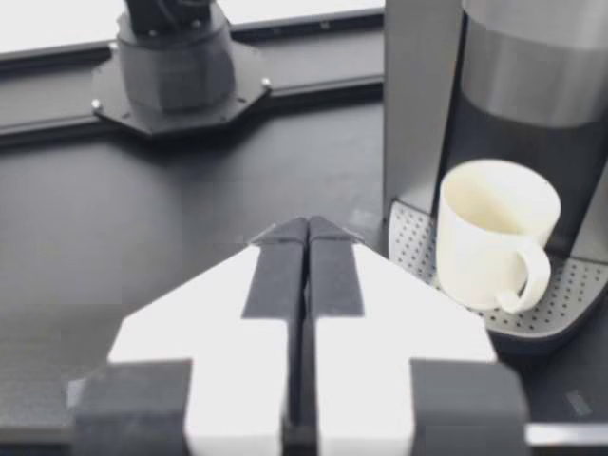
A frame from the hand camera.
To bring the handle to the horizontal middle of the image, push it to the left.
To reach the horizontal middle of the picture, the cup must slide left.
